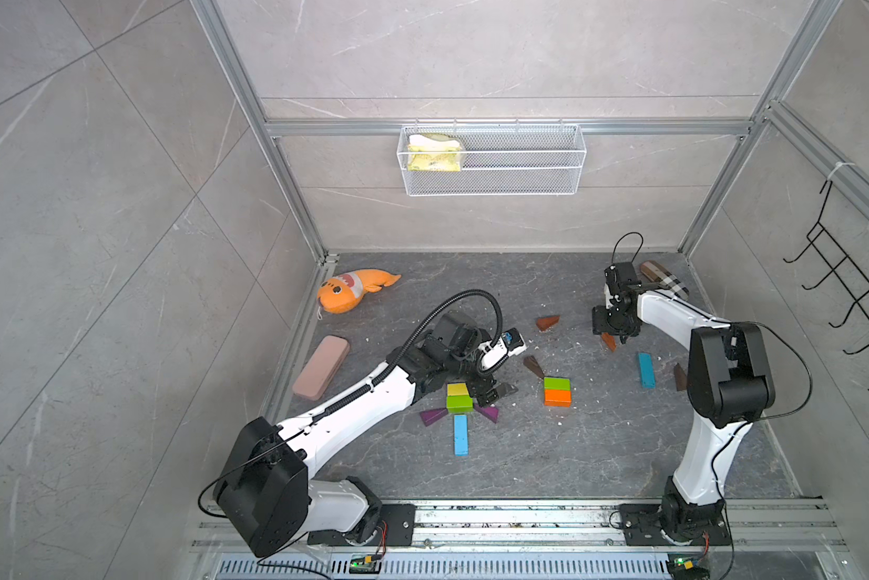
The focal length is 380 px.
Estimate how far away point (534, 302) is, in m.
1.11
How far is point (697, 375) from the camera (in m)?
0.55
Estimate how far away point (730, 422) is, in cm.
55.5
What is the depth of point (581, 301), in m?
1.11
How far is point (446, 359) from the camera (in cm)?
62.7
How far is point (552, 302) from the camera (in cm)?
110.6
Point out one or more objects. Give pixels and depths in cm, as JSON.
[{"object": "teal flat block", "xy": [647, 366], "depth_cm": 96.5}, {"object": "orange rectangular block", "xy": [555, 398], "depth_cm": 89.7}, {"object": "green rectangular block", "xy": [454, 403], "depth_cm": 88.9}, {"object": "reddish brown wedge block", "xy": [544, 322], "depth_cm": 104.0}]
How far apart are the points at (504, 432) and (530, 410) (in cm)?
8.4
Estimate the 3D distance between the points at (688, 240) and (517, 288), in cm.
58.3
